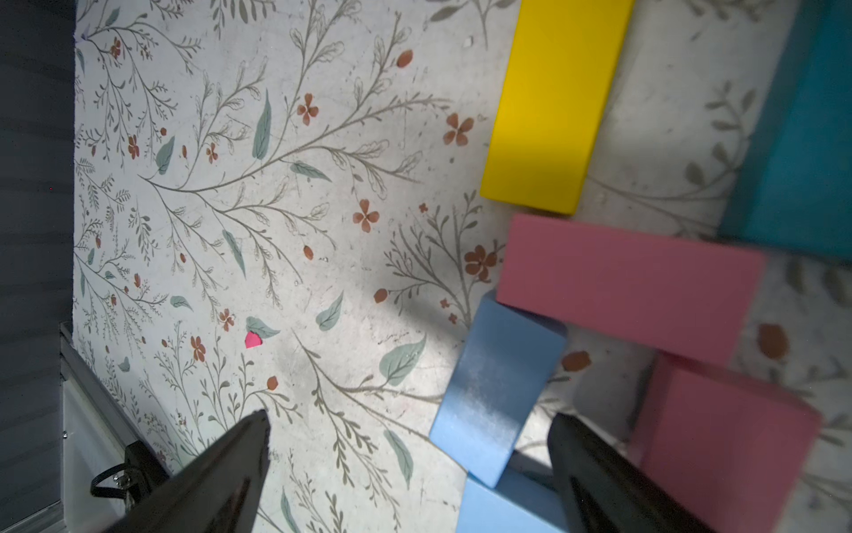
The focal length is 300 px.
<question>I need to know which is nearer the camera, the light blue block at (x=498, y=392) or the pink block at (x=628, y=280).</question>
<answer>The pink block</answer>
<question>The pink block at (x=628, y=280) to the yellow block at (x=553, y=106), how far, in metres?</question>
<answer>0.052 metres</answer>
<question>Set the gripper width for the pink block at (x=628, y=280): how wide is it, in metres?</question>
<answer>0.029 metres</answer>
